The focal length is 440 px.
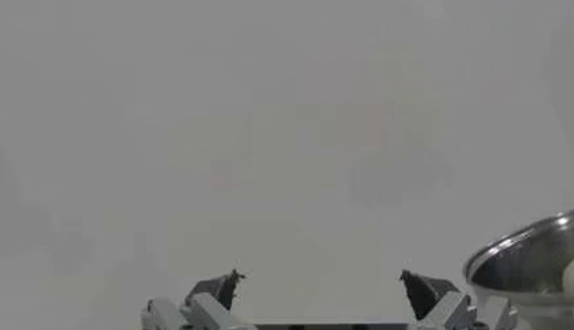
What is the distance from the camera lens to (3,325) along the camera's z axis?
2.038ft

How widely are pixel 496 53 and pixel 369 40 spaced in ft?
0.646

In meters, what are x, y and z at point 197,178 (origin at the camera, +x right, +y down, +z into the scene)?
(-0.128, 0.021, 0.636)

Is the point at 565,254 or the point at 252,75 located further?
the point at 252,75

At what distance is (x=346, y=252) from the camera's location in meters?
0.647

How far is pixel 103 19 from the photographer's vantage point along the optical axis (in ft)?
2.043

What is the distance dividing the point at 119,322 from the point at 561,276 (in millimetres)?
581

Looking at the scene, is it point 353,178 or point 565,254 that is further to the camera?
point 353,178

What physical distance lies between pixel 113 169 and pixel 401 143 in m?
0.420

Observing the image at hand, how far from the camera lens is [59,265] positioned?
0.625 meters

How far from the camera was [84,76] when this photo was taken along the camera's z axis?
2.040 ft

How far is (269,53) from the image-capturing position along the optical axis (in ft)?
2.106

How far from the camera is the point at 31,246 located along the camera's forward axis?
621mm

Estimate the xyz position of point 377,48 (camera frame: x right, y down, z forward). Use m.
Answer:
(0.135, -0.173, 0.654)

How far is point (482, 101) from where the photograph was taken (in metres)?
0.660

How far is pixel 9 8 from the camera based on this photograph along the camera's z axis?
61.2cm

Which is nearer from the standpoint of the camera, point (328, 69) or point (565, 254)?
point (565, 254)

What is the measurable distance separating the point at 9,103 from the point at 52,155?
9.0 cm

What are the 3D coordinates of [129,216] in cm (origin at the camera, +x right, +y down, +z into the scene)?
(-22.5, 7.4, 63.1)

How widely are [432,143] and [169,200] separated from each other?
39.6 cm

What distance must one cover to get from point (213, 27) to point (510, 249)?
48.4cm
